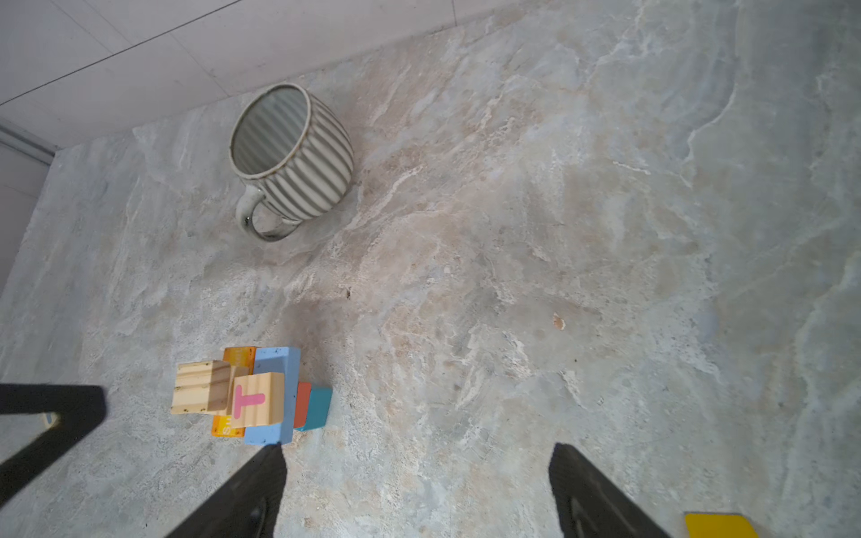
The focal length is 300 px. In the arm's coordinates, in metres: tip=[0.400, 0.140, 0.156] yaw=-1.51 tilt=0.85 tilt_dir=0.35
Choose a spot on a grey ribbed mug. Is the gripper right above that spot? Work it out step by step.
Grey ribbed mug: at (276, 169)
Spot straight below the gripper: (472, 428)
Offset right in the picture ≈ -0.127 m
Offset up in the picture ≈ 0.179 m
Picture right, in the arm's axes = (cos(yaw), sin(yaw)) = (cos(-1.51), sin(-1.51)) = (0.061, -0.998)
Picture up, in the arm's axes = (-sin(yaw), cos(yaw)) = (0.998, 0.061)
Move = offset right × picture right + offset up × picture up = -0.127 × (0.061, -0.998) + 0.179 × (0.998, 0.061) = (0.171, 0.138) m
Goal = tip + move = (0.400, 0.140) + (0.171, 0.138) = (0.571, 0.278) m
Distance to move = √(0.171² + 0.138²) = 0.220 m
Lined up (within 0.02 m)? 0.220 ≥ 0.02, so no
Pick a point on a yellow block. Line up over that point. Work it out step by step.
Yellow block: at (237, 355)
Spot straight below the gripper: (472, 428)
Offset right in the picture ≈ -0.160 m
Offset up in the picture ≈ 0.050 m
Picture right, in the arm's axes = (cos(yaw), sin(yaw)) = (cos(-1.51), sin(-1.51)) = (0.061, -0.998)
Picture up, in the arm's axes = (-sin(yaw), cos(yaw)) = (0.998, 0.061)
Move = offset right × picture right + offset up × picture up = -0.160 × (0.061, -0.998) + 0.050 × (0.998, 0.061) = (0.040, 0.163) m
Goal = tip + move = (0.400, 0.140) + (0.040, 0.163) = (0.440, 0.303) m
Distance to move = √(0.040² + 0.163²) = 0.168 m
Lined up before the move (within 0.02 m)? 0.168 ≥ 0.02, so no
